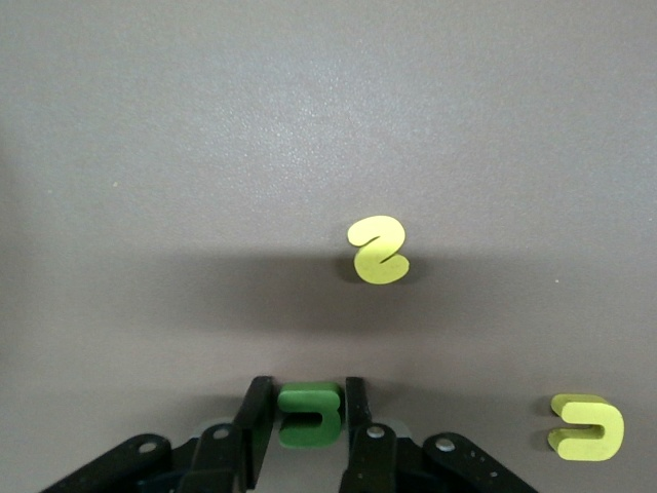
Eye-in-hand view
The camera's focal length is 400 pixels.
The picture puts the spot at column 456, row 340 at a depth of fifteen centimetres.
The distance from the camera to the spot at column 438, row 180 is fifteen centimetres.
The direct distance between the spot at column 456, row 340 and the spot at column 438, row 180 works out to six centimetres.
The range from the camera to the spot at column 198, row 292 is fifteen centimetres.
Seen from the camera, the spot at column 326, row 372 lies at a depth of fifteen centimetres.
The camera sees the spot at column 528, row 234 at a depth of fifteen centimetres.
